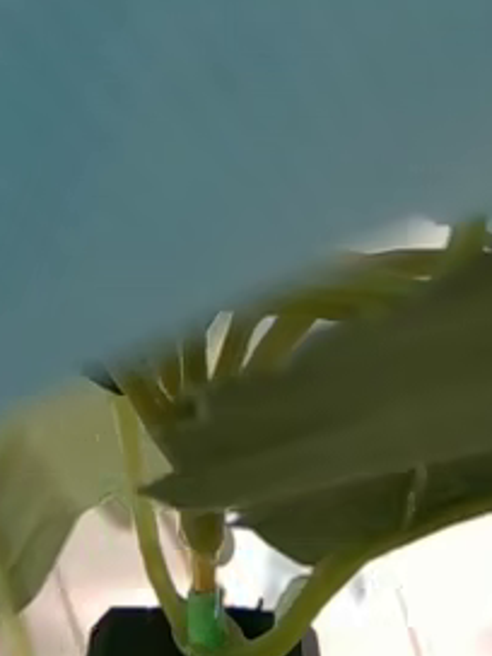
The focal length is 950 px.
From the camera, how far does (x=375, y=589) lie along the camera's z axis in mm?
267

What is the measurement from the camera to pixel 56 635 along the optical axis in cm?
31.5

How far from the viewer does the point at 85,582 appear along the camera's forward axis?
0.304 metres

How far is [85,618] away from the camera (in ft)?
1.009

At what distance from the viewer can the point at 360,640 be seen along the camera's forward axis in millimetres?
273
